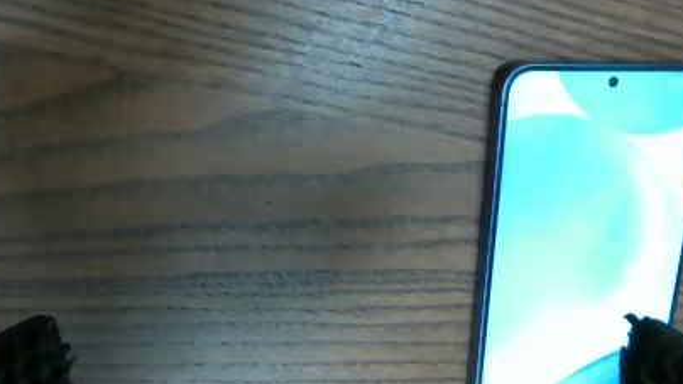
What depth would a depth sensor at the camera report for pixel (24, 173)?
That's 6.2 inches.
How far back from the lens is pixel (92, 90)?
That's 6.1 inches.
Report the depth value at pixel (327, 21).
Pixel (327, 21) sits about 6.3 inches away.
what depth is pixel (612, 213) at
I'd estimate 7.3 inches.
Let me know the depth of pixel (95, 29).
Somewhere near 5.9 inches.
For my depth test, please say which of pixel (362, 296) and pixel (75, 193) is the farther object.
Pixel (362, 296) sits farther back.
